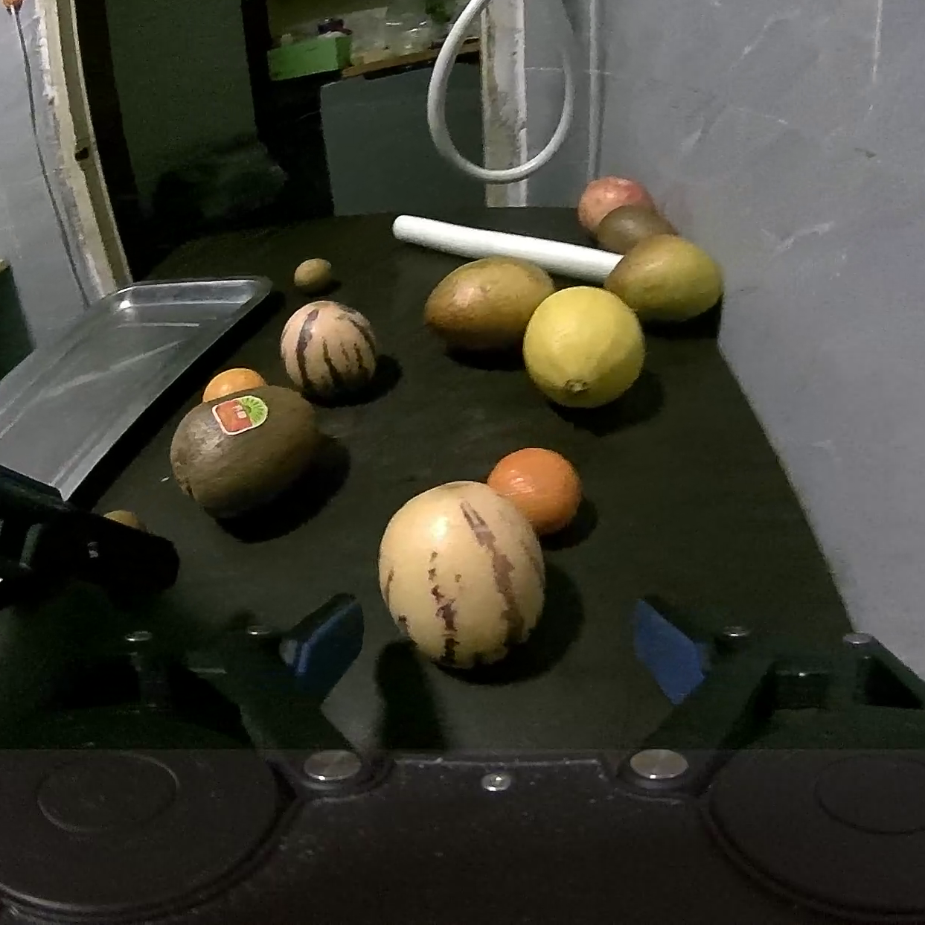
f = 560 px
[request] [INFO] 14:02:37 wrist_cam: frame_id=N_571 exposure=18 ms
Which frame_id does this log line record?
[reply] The log line records the frame_id as N_571.
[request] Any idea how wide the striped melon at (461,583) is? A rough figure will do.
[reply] 5 cm.
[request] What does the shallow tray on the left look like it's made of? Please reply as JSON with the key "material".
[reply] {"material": "metal"}
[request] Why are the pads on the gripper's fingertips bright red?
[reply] The pads on the fingertips are actually blue, not red.
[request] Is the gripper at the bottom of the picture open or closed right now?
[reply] Open
